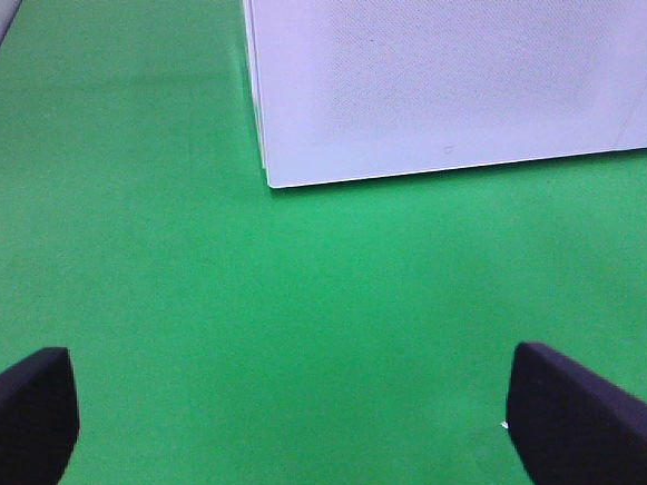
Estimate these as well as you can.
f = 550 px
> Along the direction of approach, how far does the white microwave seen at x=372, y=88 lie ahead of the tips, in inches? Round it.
16
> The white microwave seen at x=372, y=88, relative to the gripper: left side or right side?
right
